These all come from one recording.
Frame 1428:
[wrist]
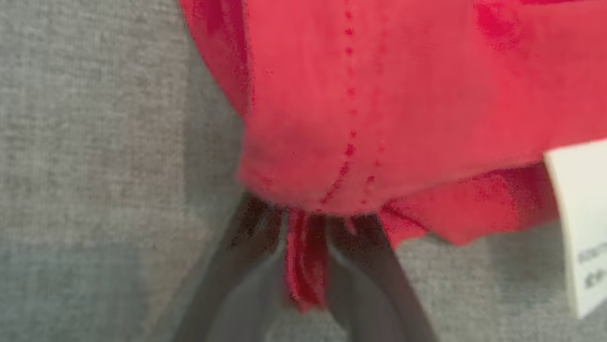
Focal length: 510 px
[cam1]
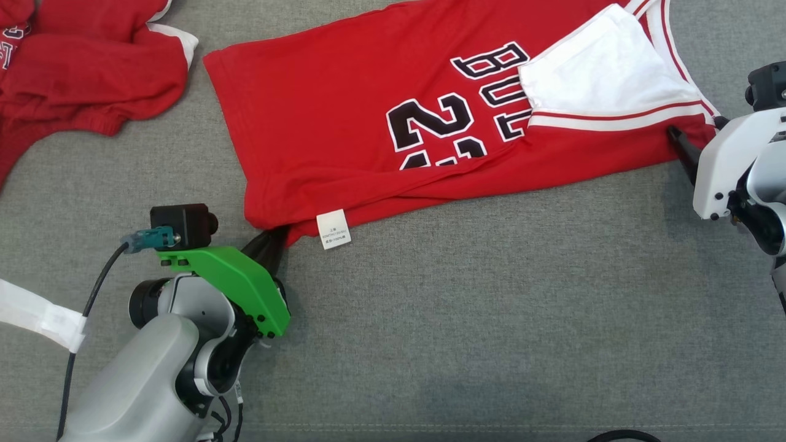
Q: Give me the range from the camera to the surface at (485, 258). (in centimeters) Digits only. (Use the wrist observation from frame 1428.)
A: 10.8
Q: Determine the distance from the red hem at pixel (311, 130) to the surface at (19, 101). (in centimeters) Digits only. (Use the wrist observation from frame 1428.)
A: 5.0
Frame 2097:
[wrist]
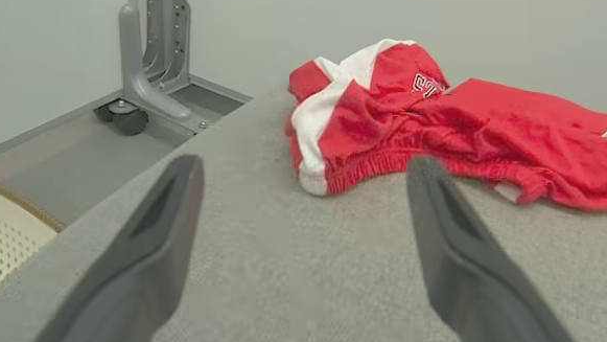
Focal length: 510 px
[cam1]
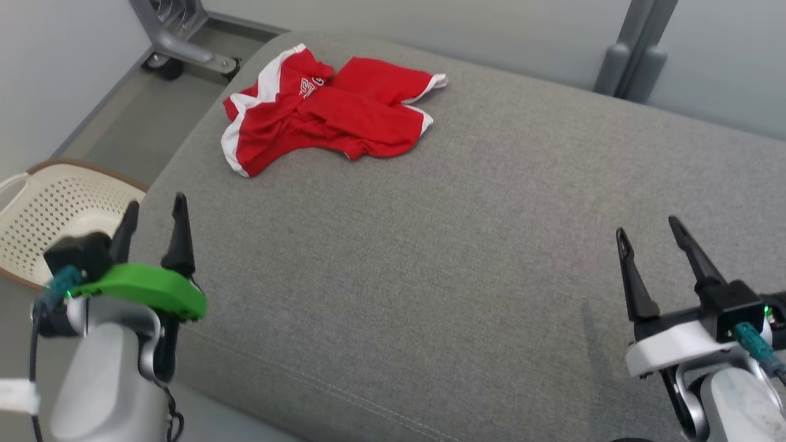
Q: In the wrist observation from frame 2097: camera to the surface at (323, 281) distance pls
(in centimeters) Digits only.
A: 29.2
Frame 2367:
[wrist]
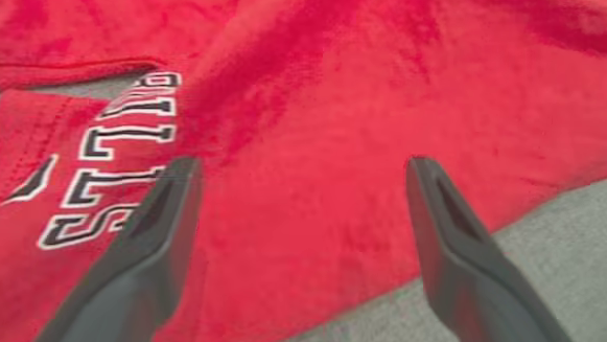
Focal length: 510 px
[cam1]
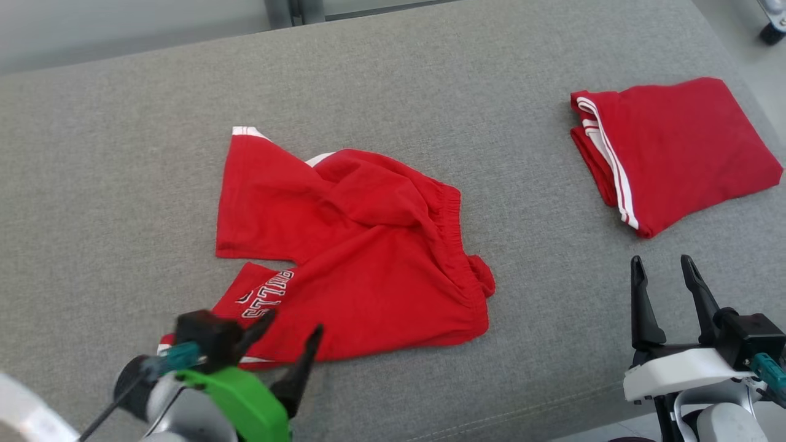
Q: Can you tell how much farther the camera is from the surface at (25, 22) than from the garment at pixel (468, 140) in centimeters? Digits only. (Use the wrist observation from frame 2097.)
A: 35.5
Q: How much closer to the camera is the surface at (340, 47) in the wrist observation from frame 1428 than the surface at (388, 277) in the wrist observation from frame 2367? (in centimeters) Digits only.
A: 11.0
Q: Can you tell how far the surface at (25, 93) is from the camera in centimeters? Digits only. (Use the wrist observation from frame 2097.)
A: 78.3
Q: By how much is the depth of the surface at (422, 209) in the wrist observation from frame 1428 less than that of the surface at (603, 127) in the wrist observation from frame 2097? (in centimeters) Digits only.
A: 33.6
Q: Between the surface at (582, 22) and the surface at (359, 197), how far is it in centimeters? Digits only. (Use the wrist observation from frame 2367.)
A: 11.0
